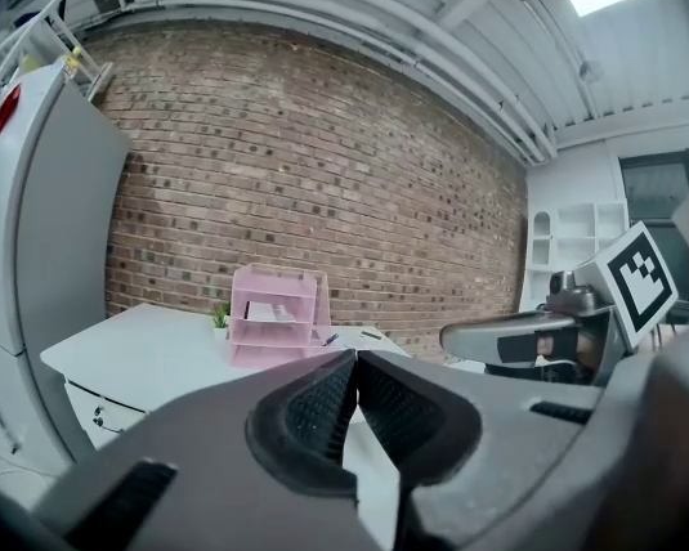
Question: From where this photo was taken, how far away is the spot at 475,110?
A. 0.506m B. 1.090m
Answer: B

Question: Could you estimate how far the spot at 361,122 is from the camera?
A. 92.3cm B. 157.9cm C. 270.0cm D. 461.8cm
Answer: A

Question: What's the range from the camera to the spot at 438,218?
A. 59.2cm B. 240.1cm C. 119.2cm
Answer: C

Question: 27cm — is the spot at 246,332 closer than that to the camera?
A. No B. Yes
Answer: A

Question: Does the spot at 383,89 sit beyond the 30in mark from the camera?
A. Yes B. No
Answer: A

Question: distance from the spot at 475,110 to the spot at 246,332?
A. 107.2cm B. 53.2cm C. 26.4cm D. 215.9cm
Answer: D

